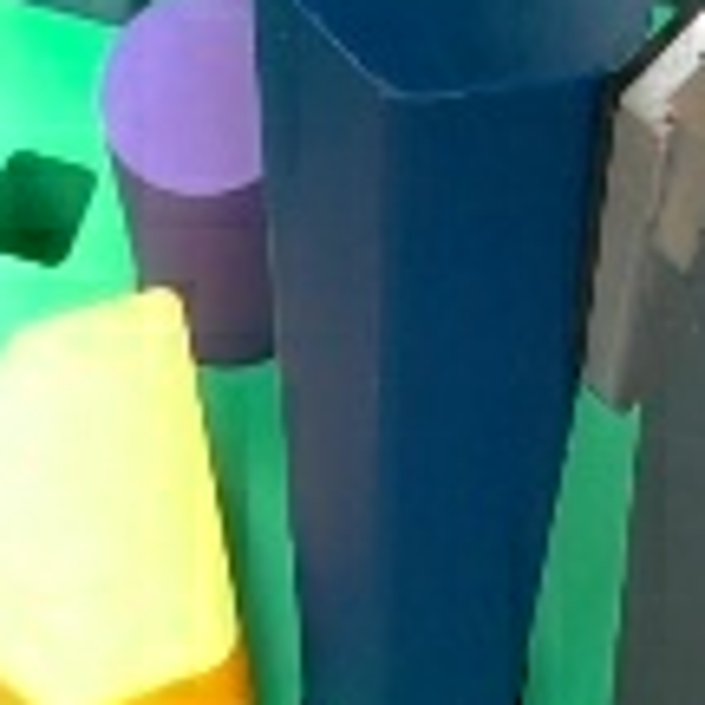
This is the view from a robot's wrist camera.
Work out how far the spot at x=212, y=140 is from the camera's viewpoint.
It's 23.2 centimeters away.

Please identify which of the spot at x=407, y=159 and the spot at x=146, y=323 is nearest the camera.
Should be the spot at x=407, y=159.

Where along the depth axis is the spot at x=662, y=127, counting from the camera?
I'd say 10.9 centimeters.

